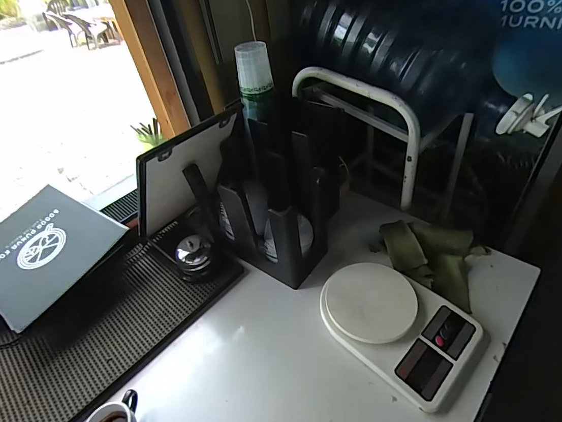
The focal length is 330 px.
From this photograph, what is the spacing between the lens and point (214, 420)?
470 mm

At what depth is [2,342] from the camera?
60.0 cm

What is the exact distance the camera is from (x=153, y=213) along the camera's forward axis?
71.4 centimetres

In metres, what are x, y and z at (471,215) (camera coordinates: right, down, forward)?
(0.569, 0.014, 0.992)

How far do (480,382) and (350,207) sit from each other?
405 mm

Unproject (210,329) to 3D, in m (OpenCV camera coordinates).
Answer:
(-0.120, 0.201, 0.565)

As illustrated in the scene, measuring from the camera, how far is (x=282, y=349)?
21.63 inches

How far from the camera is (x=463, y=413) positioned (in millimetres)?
440

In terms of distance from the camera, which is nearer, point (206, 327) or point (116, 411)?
point (116, 411)

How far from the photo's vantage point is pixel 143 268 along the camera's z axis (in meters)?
0.703

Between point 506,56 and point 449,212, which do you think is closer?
point 506,56

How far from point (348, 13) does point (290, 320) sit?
588 millimetres

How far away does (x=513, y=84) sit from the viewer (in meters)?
0.740

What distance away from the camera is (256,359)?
21.15 inches

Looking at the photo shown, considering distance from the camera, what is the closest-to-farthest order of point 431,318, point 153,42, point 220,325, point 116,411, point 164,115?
point 116,411
point 431,318
point 220,325
point 153,42
point 164,115

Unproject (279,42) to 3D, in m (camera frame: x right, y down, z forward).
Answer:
(-0.004, -0.395, 0.779)

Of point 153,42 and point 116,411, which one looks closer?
point 116,411

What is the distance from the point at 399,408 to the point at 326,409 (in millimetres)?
101

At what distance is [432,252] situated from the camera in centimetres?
59.5

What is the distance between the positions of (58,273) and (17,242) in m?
0.126

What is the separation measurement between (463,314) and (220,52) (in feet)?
2.196

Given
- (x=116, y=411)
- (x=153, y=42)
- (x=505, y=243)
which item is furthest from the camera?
(x=505, y=243)

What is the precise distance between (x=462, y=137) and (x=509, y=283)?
455 millimetres
